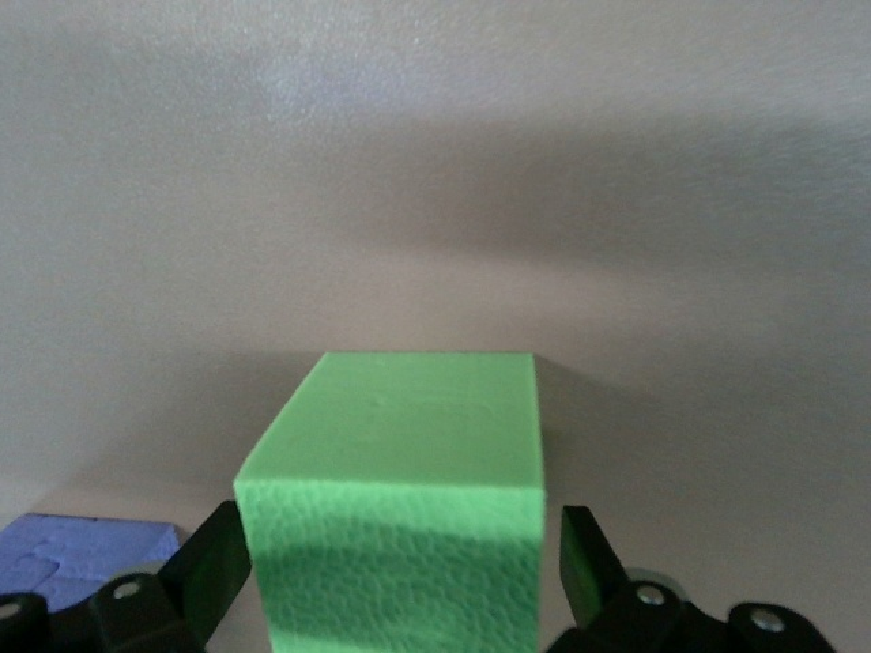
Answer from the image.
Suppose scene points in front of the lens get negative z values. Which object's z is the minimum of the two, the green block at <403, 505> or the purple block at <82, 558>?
the purple block

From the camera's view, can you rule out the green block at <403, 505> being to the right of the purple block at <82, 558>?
no

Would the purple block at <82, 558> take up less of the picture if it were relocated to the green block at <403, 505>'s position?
no

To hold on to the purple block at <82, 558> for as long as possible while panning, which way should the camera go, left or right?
left

